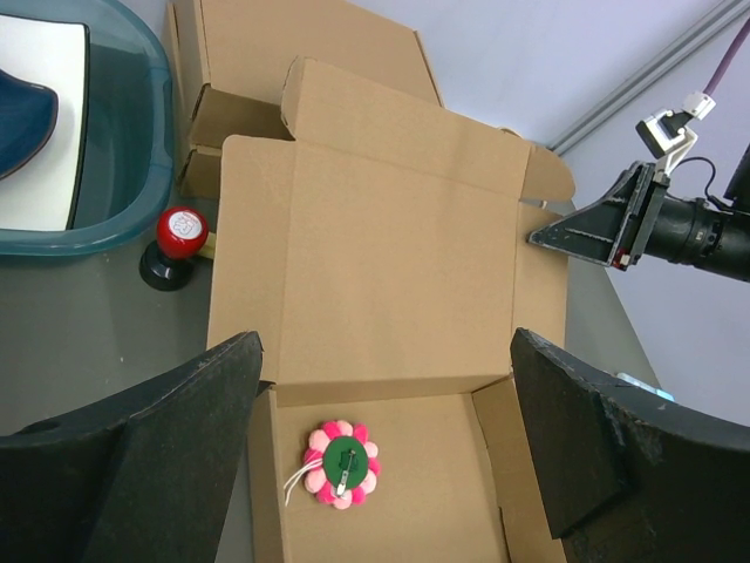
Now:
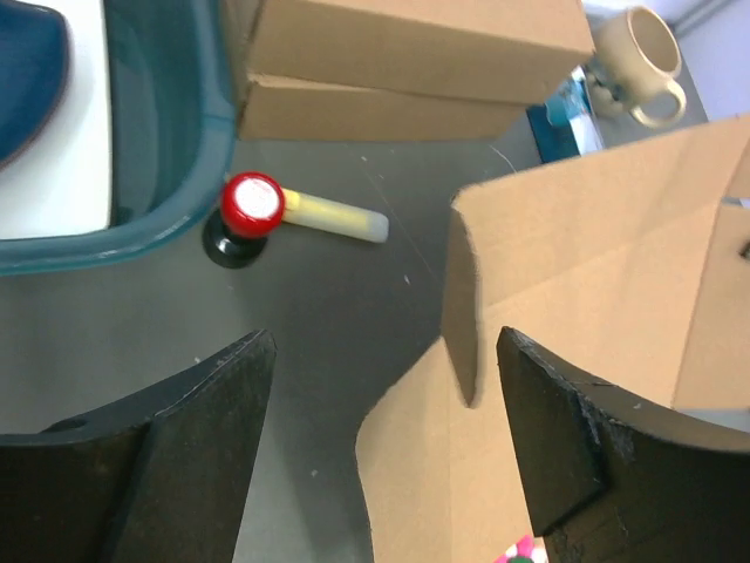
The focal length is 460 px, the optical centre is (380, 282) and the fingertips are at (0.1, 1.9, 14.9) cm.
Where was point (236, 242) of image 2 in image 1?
[166, 265]
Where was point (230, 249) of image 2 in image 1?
[161, 273]
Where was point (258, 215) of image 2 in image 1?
[185, 236]
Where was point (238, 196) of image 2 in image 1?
[171, 222]
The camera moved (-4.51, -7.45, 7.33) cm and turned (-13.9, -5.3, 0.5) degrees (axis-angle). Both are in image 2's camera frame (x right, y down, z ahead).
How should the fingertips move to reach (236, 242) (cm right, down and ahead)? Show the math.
In image 1: (166, 265)
Lens distortion: small
Corrected for the turn = (166, 265) rotated by (13.9, 5.3, -0.5) degrees = (208, 155)
Disparity in y = 155 - 242 = -87 px
Pixels from centre = 155 - 282 = -127 px
Depth = (focal length * move down - pixels from centre * move ahead) / disparity = (460 * (-7.45) - (-127) * 7.33) / (-87) = (-3427 - (-930.91)) / (-87) = -2496.09 / (-87) = 28.7 cm
Right of the camera = (x - centre x) * depth / focal length = (236 - 380) * 28.7 / 460 = -9.0 cm
Down from the camera = (y - centre y) * depth / focal length = (242 - 282) * 28.7 / 460 = -2.5 cm
From the fingertips = (right, down, depth) - fingertips = (-9.0, -2.5, 28.7) - (0.1, 1.9, 14.9) = (-9.1, -4.4, 13.8) cm
Between the fingers? no
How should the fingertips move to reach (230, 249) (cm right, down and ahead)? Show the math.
In image 1: (161, 273)
Lens distortion: small
Corrected for the turn = (161, 273) rotated by (13.9, 5.3, -0.5) degrees = (204, 163)
Disparity in y = 163 - 249 = -86 px
Pixels from centre = 163 - 282 = -119 px
Depth = (focal length * move down - pixels from centre * move ahead) / disparity = (460 * (-7.45) - (-119) * 7.33) / (-86) = (-3427 - (-872.27)) / (-86) = -2554.73 / (-86) = 29.7 cm
Right of the camera = (x - centre x) * depth / focal length = (230 - 380) * 29.7 / 460 = -9.7 cm
Down from the camera = (y - centre y) * depth / focal length = (249 - 282) * 29.7 / 460 = -2.1 cm
From the fingertips = (right, down, depth) - fingertips = (-9.7, -2.1, 29.7) - (0.1, 1.9, 14.9) = (-9.8, -4.0, 14.8) cm
Between the fingers? no
